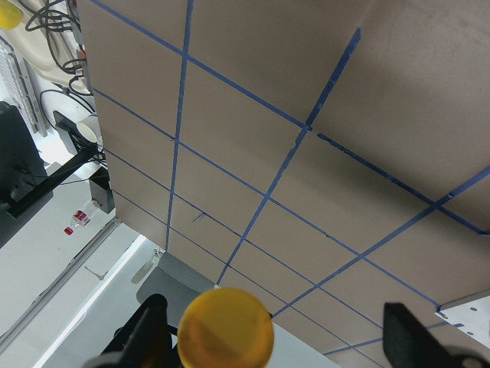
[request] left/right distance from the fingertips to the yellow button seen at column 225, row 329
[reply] left 20 mm
